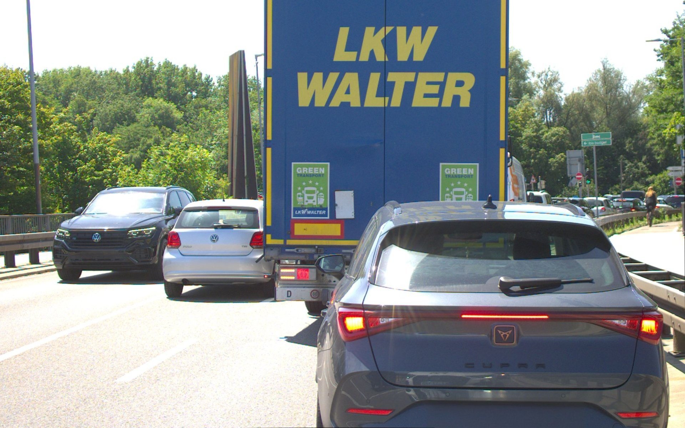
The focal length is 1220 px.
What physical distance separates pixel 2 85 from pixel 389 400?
3286 centimetres

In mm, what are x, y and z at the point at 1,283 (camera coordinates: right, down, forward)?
(-5766, 1252, 20847)

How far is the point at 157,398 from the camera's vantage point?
9.04 m

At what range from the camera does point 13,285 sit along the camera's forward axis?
20666 millimetres

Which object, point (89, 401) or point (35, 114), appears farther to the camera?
point (35, 114)

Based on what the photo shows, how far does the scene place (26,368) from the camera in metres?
10.6

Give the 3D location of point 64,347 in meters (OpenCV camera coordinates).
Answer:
(-2.74, 1.36, 12.14)

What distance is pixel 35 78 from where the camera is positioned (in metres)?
36.8

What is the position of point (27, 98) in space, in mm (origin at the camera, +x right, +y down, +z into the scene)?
(-9422, -3329, 36814)

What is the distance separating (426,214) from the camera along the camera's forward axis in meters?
6.35

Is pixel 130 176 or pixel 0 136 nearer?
pixel 0 136

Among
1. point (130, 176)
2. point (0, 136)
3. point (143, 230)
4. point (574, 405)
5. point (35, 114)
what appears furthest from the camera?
point (130, 176)

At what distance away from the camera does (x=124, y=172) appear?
47241 mm

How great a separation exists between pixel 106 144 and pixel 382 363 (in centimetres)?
4372

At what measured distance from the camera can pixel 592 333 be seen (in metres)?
5.34

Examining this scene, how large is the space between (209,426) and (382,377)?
3.03 metres

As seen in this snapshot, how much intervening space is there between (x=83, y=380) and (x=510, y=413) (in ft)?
18.4

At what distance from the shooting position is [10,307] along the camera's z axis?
16.4 m

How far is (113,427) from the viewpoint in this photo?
7929mm

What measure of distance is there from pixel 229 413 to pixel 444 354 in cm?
346

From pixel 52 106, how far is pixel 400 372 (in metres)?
32.9

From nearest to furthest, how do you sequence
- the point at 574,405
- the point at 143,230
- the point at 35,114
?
the point at 574,405 < the point at 143,230 < the point at 35,114

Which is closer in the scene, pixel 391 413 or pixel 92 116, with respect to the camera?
pixel 391 413
